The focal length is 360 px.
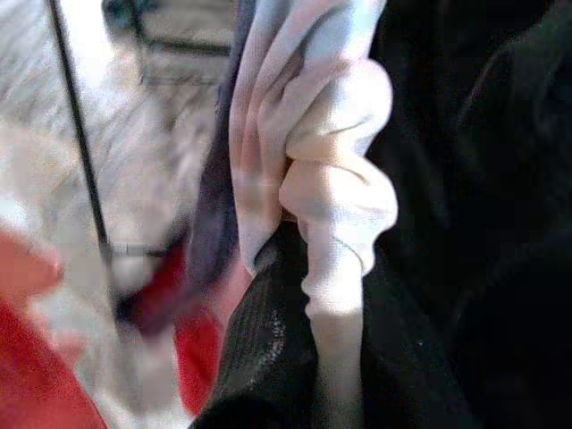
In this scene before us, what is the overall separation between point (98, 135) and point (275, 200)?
3.158ft

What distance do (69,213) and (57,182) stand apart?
0.295 ft

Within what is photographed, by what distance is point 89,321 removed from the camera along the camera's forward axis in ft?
2.236

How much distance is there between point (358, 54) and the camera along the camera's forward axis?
0.061m

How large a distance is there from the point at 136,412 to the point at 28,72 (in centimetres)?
91.5

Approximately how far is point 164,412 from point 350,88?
713 millimetres

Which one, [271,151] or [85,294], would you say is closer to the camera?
[271,151]

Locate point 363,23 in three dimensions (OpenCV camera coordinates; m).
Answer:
(0.013, -0.032, 0.061)

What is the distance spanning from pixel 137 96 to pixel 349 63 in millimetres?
1047

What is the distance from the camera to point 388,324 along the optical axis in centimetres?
5.7

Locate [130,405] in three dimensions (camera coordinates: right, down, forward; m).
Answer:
(-0.271, 0.340, 0.623)

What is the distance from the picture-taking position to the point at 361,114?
60mm

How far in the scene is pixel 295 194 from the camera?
63 millimetres

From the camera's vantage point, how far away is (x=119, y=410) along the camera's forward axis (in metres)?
0.615

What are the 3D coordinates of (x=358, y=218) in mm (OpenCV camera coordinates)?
(12, 1, 60)

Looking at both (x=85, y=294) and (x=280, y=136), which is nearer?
(x=280, y=136)

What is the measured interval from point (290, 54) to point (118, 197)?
847 millimetres

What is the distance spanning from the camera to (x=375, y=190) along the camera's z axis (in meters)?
0.060

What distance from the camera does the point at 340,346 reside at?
0.184 ft

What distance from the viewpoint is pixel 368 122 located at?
61 mm

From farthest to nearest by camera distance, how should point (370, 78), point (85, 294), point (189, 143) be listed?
point (189, 143), point (85, 294), point (370, 78)

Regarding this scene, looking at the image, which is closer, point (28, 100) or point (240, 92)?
point (240, 92)

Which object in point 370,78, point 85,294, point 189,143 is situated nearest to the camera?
point 370,78
